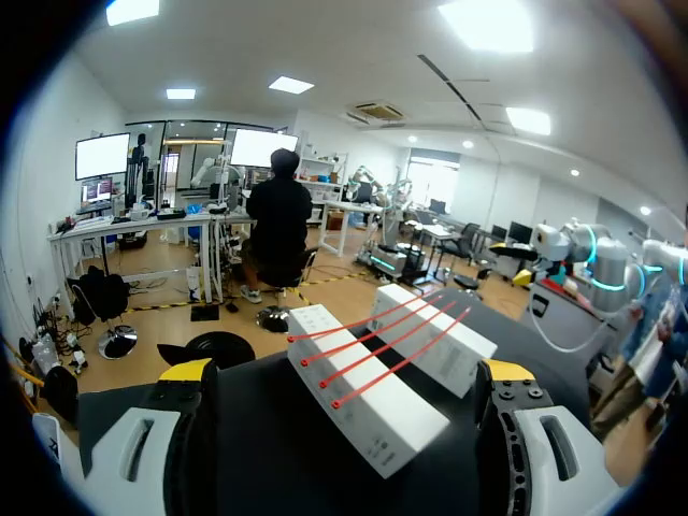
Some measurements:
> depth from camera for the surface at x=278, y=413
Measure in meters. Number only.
0.28
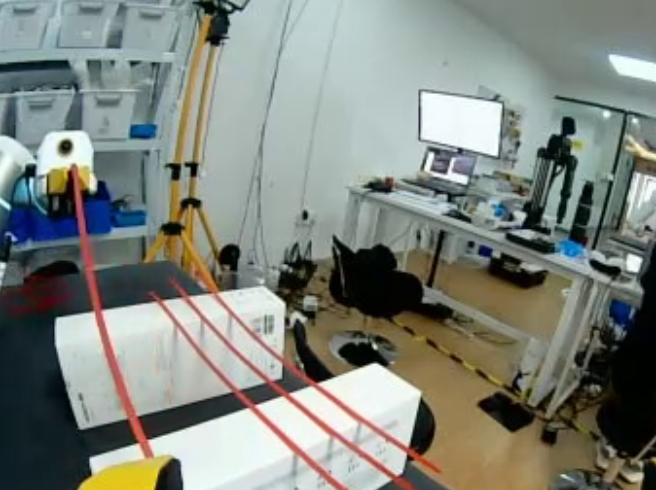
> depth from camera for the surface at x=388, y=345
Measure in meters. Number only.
2.18
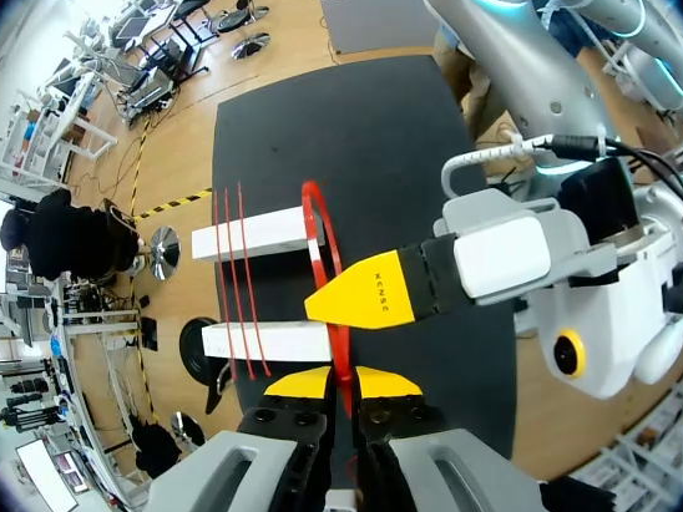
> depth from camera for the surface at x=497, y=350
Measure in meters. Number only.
0.49
